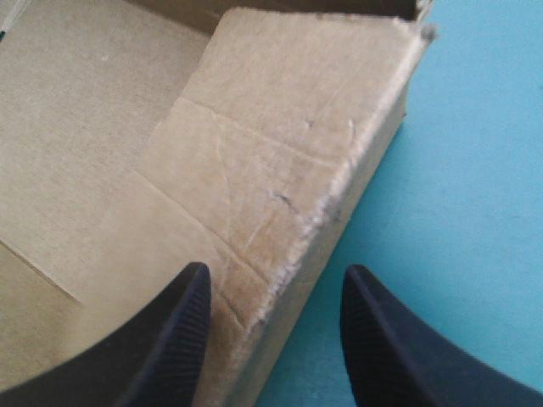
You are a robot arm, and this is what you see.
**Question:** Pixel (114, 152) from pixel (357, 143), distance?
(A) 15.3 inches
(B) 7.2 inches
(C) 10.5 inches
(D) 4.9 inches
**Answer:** B

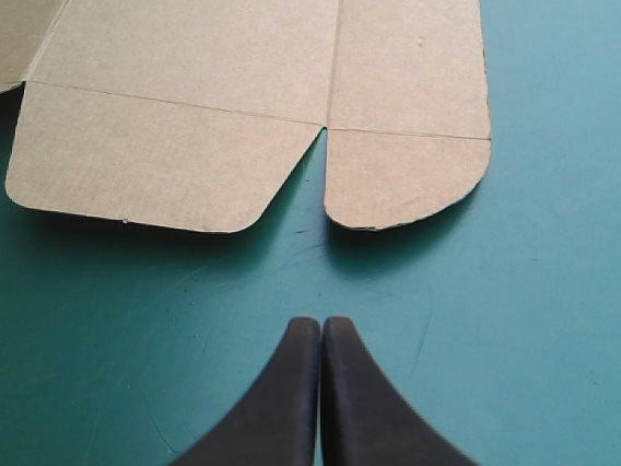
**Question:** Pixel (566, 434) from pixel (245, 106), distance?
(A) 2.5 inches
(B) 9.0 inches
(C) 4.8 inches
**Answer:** B

